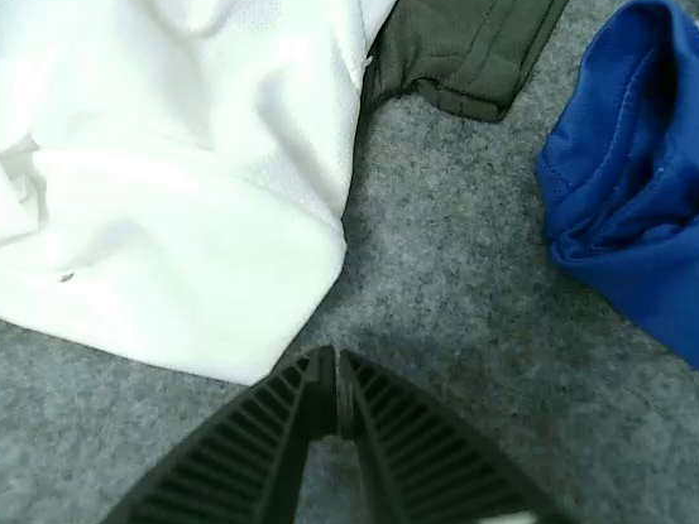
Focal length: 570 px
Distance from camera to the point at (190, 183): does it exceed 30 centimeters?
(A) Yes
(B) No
B
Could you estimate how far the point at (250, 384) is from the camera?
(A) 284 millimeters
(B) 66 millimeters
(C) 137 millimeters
C
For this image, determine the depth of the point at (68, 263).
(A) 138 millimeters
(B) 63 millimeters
A
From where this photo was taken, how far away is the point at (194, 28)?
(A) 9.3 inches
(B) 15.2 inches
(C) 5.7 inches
C
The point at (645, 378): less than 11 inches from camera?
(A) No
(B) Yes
B
